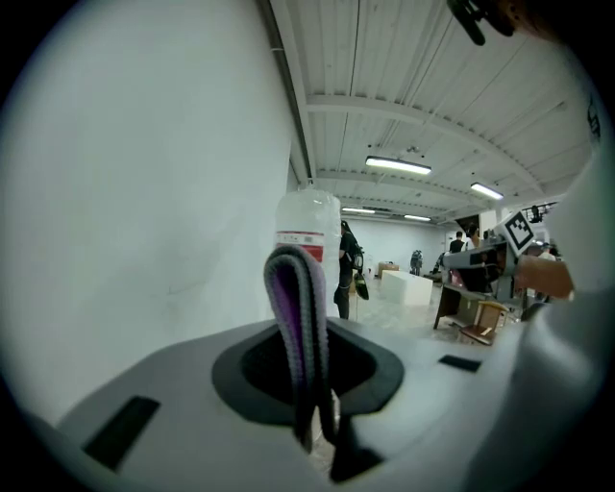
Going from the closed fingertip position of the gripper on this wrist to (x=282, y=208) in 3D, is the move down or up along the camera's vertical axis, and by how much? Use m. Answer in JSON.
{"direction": "up", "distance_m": 0.194}

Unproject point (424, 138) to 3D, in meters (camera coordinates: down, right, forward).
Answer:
(-1.636, 1.768, 1.547)

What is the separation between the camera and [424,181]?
2.73 m

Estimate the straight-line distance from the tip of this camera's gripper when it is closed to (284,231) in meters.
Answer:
0.41

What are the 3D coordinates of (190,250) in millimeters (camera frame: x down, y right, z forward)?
(14, -396, 414)

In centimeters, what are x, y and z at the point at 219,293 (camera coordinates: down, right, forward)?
(20.8, -38.7, 56.4)

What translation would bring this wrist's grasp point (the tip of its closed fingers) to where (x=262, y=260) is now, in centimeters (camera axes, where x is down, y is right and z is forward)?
(5.5, -34.0, 93.1)

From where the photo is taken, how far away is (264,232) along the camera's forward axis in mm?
1048

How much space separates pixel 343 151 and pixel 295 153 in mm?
904

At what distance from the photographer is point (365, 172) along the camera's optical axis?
2.93 m

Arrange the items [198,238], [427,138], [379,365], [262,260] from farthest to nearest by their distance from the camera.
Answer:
[427,138] > [262,260] > [198,238] > [379,365]

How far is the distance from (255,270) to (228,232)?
1.225 feet

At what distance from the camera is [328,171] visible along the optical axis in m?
3.01

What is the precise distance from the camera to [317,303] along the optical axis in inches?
3.22

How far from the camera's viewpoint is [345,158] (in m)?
2.50

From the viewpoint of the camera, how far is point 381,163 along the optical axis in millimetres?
1985

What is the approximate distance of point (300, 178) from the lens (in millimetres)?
2833

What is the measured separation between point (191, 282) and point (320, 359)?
20.99 inches

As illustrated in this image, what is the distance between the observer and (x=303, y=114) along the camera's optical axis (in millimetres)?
1382

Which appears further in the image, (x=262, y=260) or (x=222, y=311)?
(x=262, y=260)

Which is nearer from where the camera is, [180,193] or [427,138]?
[180,193]

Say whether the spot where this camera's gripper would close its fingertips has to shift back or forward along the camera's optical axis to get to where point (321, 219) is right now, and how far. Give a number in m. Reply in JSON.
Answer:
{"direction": "forward", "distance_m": 0.384}

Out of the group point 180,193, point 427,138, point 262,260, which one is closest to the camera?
point 180,193

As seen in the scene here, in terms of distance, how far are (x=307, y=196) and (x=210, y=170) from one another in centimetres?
39.3

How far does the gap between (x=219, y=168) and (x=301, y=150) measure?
6.827ft

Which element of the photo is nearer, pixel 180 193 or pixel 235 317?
pixel 180 193

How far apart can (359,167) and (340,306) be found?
2.73 meters
